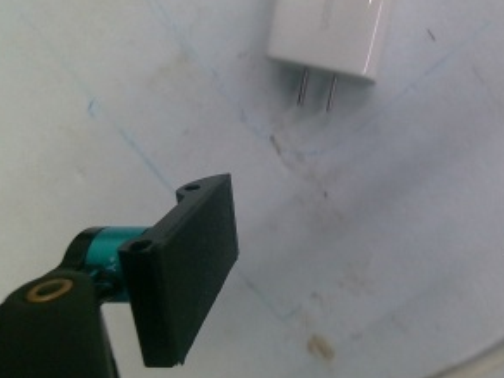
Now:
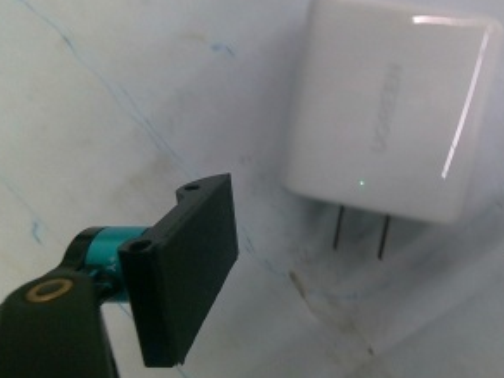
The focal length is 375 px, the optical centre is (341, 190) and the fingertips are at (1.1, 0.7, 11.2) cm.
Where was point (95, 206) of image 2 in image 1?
[135, 89]
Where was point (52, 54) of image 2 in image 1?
out of view
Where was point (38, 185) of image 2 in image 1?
[95, 74]
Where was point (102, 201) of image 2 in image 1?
[141, 85]
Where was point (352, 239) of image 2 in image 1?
[313, 109]
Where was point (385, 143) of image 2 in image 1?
[328, 23]
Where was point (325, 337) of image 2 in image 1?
[294, 185]
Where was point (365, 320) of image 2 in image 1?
[321, 171]
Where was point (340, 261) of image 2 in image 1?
[305, 126]
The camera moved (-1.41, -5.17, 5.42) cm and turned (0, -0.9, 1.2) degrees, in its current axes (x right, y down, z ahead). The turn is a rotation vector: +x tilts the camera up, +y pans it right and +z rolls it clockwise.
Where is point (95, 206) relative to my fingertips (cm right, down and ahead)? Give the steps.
Same point in image 1: (135, 89)
Lens distortion: small
With the camera's turn undone = (135, 89) rotated by (0, 0.9, -1.2) degrees = (141, 94)
Parallax in y = 94 - 206 = -112 px
Pixels from centre = 94 - 190 = -96 px
Depth = (focal length × move down - pixels from centre × move ahead) / parallax = (375 × (-5.17) - (-96) × 5.42) / (-112) = (-1938.75 - (-520.32)) / (-112) = -1418.43 / (-112) = 12.7 cm
Right of the camera = (x - centre x) × depth / focal length = (95 - 341) × 12.7 / 375 = -8.3 cm
Down from the camera = (y - centre y) × depth / focal length = (206 - 190) × 12.7 / 375 = 0.5 cm
Offset = (right, down, depth) - fingertips = (-8.3, 0.5, 12.7) - (1.1, 0.7, 11.2) = (-9.4, -0.2, 1.5) cm
Between the fingers? no
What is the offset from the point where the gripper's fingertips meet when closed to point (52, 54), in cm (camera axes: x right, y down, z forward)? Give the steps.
Same point in image 1: out of view, so can't triangulate
Depth by eye ≈ 12.0 cm
Right of the camera ≈ -9.4 cm
Down from the camera ≈ -4.4 cm
Offset = (right, down, depth) - fingertips = (-9.4, -4.4, 12.0) - (1.1, 0.7, 11.2) = (-10.5, -5.1, 0.8) cm
Between the fingers? no
